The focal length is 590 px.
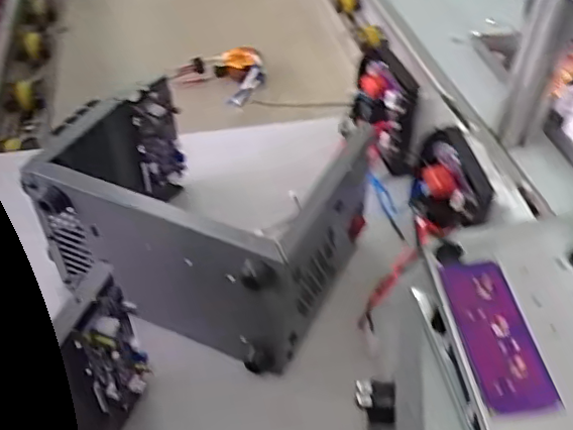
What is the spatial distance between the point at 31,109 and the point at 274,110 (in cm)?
36.0

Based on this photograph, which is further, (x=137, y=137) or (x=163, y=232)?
(x=137, y=137)

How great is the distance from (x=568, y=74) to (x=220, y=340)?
545mm

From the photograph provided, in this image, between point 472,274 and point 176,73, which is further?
point 176,73

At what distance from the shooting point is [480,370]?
0.453 meters

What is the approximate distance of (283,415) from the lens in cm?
47.8

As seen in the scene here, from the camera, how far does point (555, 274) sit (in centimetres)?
51.0

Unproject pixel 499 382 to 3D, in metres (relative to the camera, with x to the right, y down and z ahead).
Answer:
(0.162, 0.127, 0.447)

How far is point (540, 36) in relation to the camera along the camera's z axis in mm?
672

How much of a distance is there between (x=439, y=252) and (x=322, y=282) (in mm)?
110

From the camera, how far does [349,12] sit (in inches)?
42.95

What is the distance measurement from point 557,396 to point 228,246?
10.57 inches

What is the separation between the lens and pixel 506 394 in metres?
0.442

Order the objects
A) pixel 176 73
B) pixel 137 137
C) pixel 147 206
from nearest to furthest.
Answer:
pixel 147 206, pixel 137 137, pixel 176 73

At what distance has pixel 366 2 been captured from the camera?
1081 mm

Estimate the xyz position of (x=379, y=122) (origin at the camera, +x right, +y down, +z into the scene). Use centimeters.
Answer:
(10.7, -10.6, 67.3)

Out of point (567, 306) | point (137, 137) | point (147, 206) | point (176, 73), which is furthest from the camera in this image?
point (176, 73)

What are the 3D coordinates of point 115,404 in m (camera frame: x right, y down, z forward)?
(-0.126, 0.139, 0.433)

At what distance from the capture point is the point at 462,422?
455 mm

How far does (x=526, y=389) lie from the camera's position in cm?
44.4

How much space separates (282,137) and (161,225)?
36.1 centimetres

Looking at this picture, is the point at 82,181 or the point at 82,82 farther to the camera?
the point at 82,82

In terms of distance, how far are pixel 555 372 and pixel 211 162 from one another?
1.619 ft
